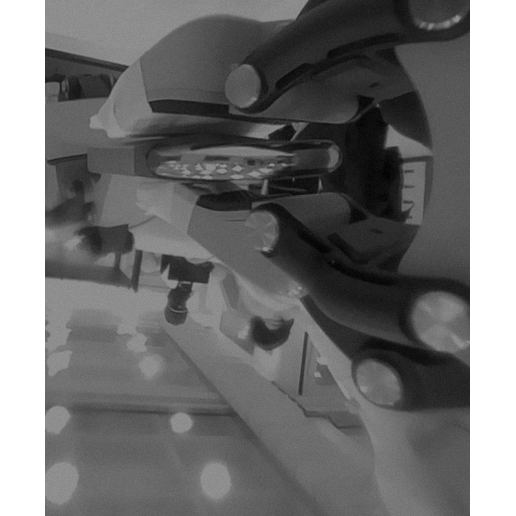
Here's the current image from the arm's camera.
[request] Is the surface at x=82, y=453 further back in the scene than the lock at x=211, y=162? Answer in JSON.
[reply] {"answer": true}
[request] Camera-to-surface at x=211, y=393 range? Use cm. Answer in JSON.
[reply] {"answer_cm": 611.1}
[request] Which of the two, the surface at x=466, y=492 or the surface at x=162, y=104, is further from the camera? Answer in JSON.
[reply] {"answer": "surface at x=466, y=492"}
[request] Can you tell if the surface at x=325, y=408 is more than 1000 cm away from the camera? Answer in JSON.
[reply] {"answer": false}
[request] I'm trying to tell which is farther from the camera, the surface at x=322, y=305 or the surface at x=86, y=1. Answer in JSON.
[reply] {"answer": "surface at x=86, y=1"}
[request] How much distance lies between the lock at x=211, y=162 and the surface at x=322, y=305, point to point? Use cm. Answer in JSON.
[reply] {"answer_cm": 4.2}
